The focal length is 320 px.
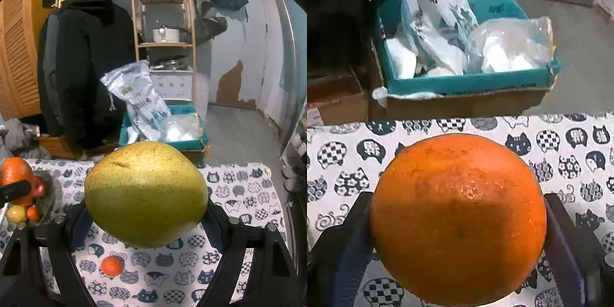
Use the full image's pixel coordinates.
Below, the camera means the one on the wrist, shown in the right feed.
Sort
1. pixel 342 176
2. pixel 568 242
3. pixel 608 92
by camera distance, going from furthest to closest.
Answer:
pixel 608 92
pixel 342 176
pixel 568 242

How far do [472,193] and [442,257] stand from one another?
0.069ft

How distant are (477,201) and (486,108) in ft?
1.812

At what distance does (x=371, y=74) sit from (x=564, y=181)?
47.0 centimetres

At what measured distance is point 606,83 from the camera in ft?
4.149

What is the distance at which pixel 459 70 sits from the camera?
1.935 ft

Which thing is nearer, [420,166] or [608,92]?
[420,166]

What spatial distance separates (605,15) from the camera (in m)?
1.678

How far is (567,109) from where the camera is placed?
1106 mm

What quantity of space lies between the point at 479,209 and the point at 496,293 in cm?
3.0

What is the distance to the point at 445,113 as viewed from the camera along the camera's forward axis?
0.603 meters

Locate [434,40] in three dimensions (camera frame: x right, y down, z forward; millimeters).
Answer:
(-50, -214, 572)

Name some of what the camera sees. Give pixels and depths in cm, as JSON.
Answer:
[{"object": "cat-print cloth", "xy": [613, 180], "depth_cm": 45.2}]

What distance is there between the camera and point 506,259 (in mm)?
89

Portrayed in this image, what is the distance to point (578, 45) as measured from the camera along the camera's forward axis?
141.1cm

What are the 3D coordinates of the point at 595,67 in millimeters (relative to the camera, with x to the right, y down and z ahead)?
(626, -385, 1322)

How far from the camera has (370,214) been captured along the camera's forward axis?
9.9 cm

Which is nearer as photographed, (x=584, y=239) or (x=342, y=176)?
(x=584, y=239)
